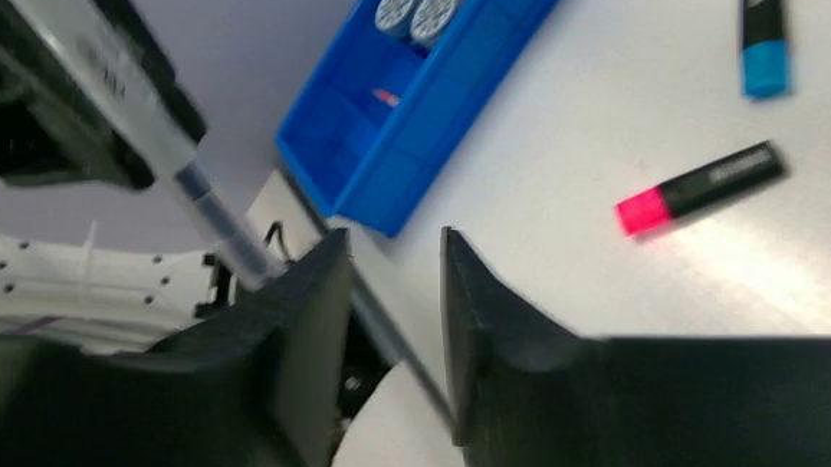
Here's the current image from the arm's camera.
[request] Would you mind estimating how wide the pink-ended highlighter at pixel (744, 170) is?
[reply] 2.4 centimetres.
[request] I want to know how far the blue-ended highlighter at pixel (767, 62) is from the camera.
[reply] 35.9 centimetres.
[request] Can you tell how far the blue tray is from the camera?
[reply] 52.9 centimetres.
